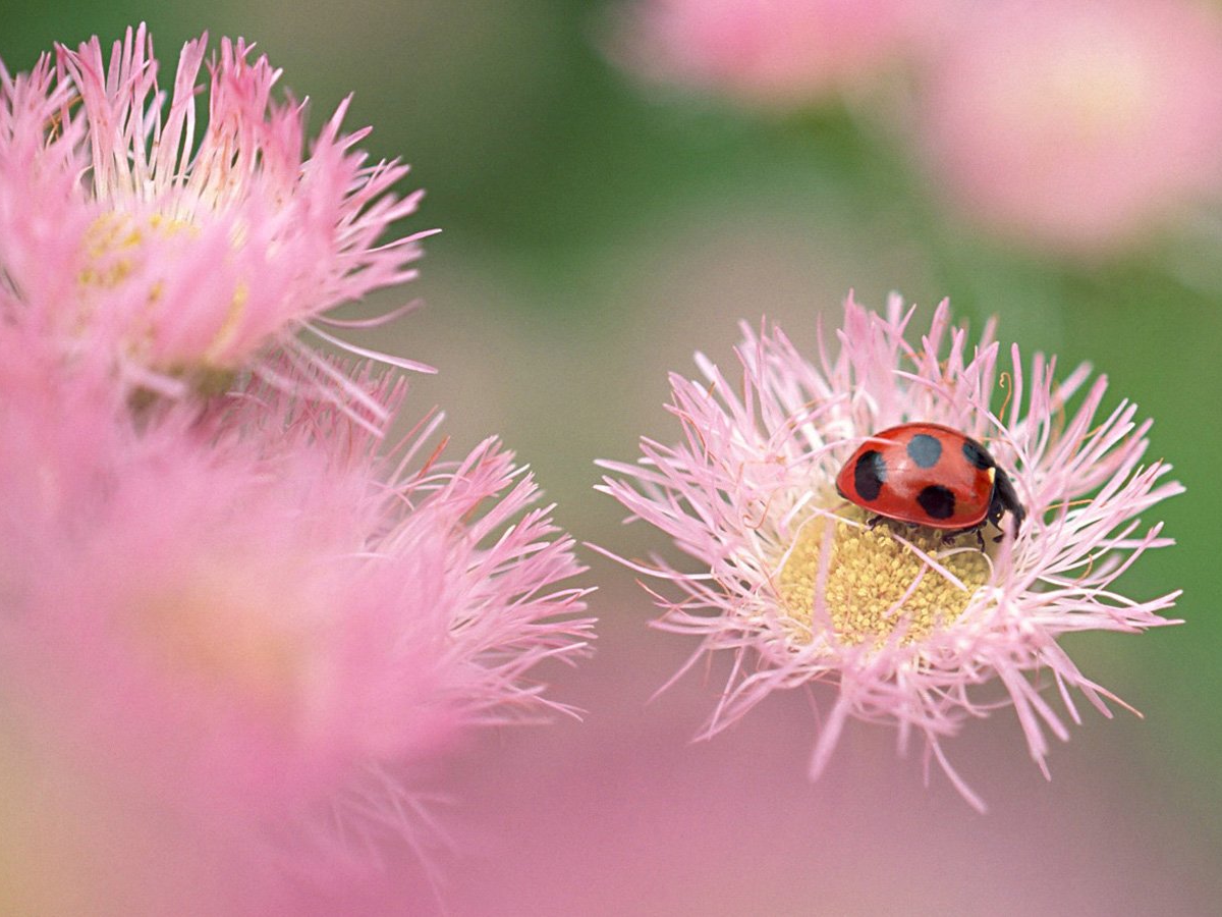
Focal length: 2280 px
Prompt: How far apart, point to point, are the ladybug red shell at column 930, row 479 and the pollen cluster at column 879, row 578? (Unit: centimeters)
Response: I get 0.5 cm.

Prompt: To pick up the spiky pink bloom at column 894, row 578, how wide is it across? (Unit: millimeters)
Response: Best guess: 21 mm.

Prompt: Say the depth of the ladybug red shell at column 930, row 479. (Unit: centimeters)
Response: Somewhere near 8.2 cm.

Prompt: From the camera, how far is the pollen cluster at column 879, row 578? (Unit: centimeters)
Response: Looks like 8.5 cm.

